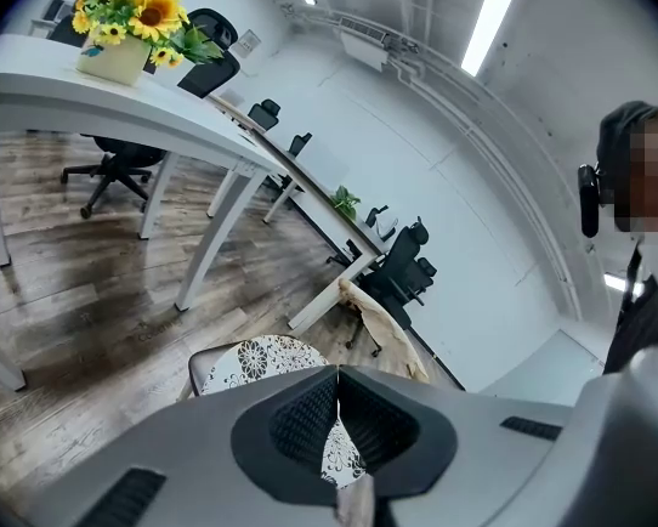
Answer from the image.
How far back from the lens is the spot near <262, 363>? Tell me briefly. That's 0.39 m.
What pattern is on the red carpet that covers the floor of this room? The floor is not covered by a red carpet; it has a brownish-grey wood-look surface.
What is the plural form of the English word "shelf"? Shelves
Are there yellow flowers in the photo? Yes, there are yellow flowers in the photo.
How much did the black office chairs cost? The price of the chairs cannot be determined from the photo.
